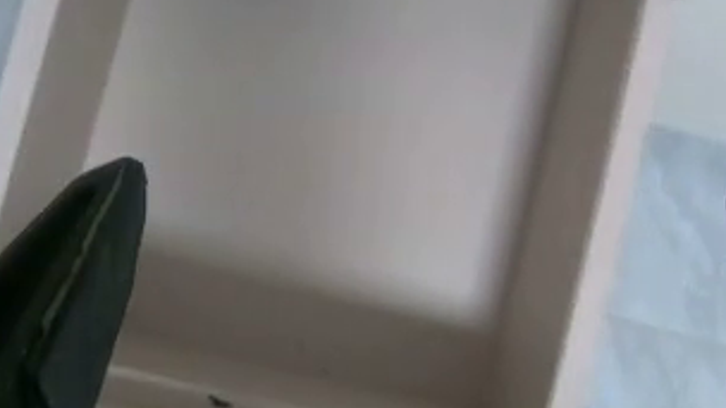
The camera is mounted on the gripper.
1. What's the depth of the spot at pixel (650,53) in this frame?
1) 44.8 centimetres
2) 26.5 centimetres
1) 44.8 centimetres
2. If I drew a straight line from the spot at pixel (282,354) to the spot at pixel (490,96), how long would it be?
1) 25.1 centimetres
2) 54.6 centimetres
1) 25.1 centimetres
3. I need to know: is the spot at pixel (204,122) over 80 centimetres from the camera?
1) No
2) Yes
1) No
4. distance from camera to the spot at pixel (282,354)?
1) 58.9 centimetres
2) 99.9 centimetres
1) 58.9 centimetres
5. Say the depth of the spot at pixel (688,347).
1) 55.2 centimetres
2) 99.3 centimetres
2) 99.3 centimetres
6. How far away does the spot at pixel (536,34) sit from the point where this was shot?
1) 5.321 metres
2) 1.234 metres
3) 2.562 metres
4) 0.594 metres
4) 0.594 metres
